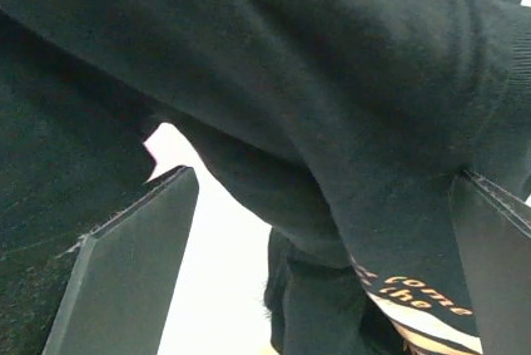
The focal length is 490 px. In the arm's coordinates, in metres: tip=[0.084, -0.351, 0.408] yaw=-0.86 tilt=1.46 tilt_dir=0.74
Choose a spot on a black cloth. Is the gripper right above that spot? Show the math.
Black cloth: pixel (333, 74)
Going straight down, the gripper lands at: (317, 179)
Offset right in the picture ≈ 0.014 m
Offset up in the picture ≈ 0.006 m
Picture right, in the arm's axes = (cos(yaw), sin(yaw)) = (cos(-0.86), sin(-0.86)) = (0.652, -0.758)
Picture up, in the arm's axes = (-sin(yaw), cos(yaw)) = (0.758, 0.652)
Move = offset right * picture right + offset up * picture up = 0.014 * (0.652, -0.758) + 0.006 * (0.758, 0.652) = (0.014, -0.007) m
Target = tip + move = (0.084, -0.351) + (0.014, -0.007) = (0.098, -0.358) m
Distance to move = sqrt(0.014^2 + (-0.007)^2) = 0.016 m
Lined up (within 0.02 m)? 0.016 < 0.02, so yes
